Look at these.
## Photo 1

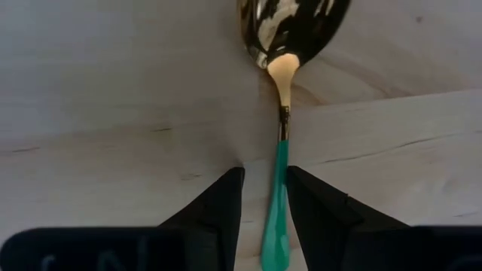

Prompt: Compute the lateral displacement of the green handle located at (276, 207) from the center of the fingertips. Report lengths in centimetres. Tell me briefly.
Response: Estimate: 0.4 centimetres right.

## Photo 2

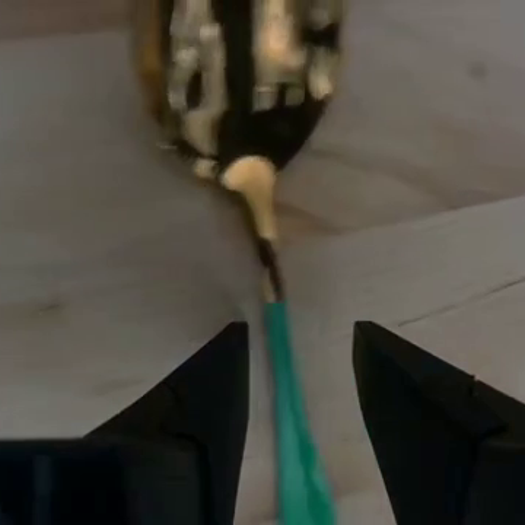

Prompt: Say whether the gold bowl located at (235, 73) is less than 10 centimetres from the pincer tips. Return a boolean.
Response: true

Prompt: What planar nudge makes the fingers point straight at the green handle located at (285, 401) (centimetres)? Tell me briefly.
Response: Go 0.4 centimetres left and 1.9 centimetres down.

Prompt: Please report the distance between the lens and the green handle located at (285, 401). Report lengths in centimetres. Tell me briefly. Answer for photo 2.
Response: Looks like 12.1 centimetres.

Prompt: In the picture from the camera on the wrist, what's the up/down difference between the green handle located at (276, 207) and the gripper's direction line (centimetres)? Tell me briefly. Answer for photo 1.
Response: The green handle located at (276, 207) is 0.7 centimetres down.

